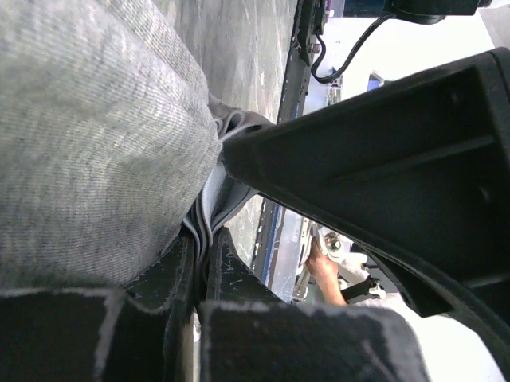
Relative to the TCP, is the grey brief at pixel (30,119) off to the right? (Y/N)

N

